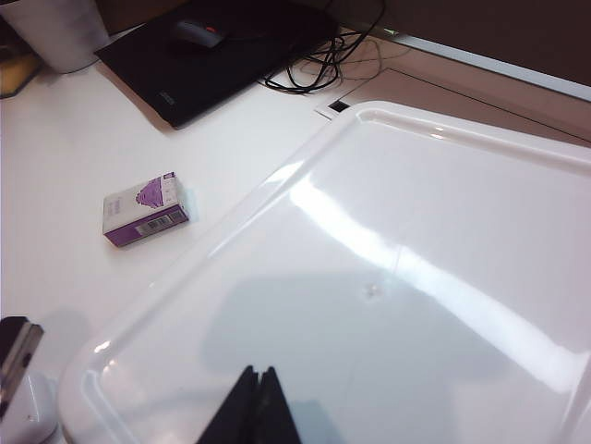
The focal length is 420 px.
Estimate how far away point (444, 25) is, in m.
0.458
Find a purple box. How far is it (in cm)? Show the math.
Pixel: (138, 212)
Opposite edges: (102, 225), (182, 195)
Apparent size = sqrt((182 - 102)^2 + (225 - 195)^2) = 85 px
Physical size: about 7.8 cm
Depth = focal length * physical size / apparent size = 420 * 7.8 / 85 = 38.5 cm
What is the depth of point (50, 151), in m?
0.586
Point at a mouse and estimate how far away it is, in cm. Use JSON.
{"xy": [187, 30], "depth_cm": 63.5}
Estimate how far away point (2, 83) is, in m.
0.773
